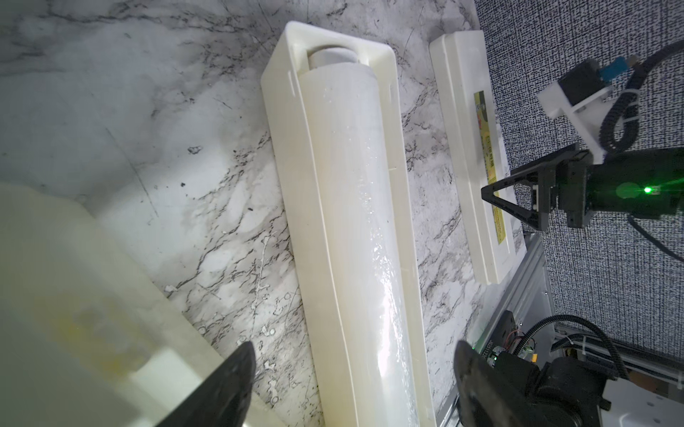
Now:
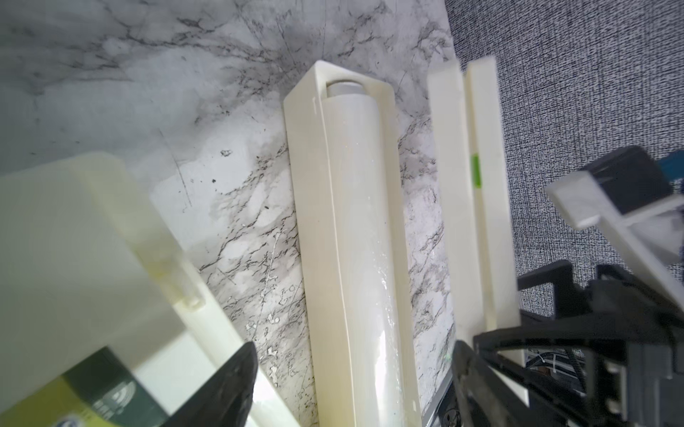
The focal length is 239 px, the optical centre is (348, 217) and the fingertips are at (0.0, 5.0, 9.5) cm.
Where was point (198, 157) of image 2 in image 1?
[160, 158]
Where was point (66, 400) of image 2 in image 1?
out of view
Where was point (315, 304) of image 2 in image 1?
[314, 312]
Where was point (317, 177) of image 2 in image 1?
[302, 172]
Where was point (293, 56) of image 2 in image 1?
[269, 21]
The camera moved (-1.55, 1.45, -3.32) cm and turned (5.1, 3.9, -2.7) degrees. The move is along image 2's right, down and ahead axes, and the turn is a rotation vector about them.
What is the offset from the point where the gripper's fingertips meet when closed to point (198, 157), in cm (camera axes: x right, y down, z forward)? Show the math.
Same point in image 1: (160, 158)
Lens distortion: small
Without the rotation = (160, 158) rotated by (-5.1, -3.9, 2.7) degrees = (139, 168)
Parallax in x = 139 − 198 = -59 px
Pixels from centre = 139 − 348 = -209 px
Depth = (focal length × move right − pixels from centre × move ahead) / parallax = (239 × (-1.55) − (-209) × (-3.32)) / (-59) = (-370.45 − 693.88) / (-59) = -1064.33 / (-59) = 18.0 cm
Right of the camera ≈ -11.4 cm
Down from the camera ≈ -4.3 cm
Offset = (right, down, depth) − fingertips = (-11.4, -4.3, 18.0) − (0.0, 5.0, 9.5) = (-11.4, -9.3, 8.5) cm
Between the fingers? no
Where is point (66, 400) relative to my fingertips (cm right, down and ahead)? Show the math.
Same point in image 1: out of view, so can't triangulate
Estimated depth ≈ 8.2 cm
Right of the camera ≈ -9.7 cm
Down from the camera ≈ 5.9 cm
Offset = (right, down, depth) − fingertips = (-9.7, 5.9, 8.2) − (0.0, 5.0, 9.5) = (-9.7, 0.9, -1.3) cm
Between the fingers? no
